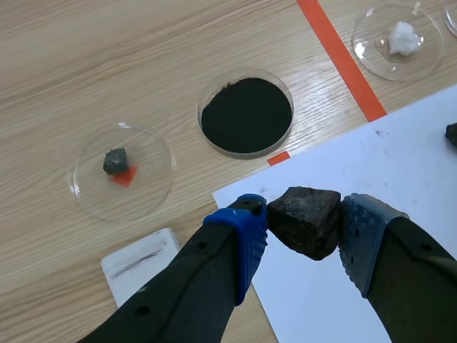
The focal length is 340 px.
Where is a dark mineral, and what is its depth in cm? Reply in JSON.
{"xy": [304, 216], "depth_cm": 13.5}
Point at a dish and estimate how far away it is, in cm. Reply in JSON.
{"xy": [205, 98], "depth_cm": 32.4}
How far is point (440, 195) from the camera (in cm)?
30.1
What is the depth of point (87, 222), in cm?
29.5
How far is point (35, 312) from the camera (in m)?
0.28
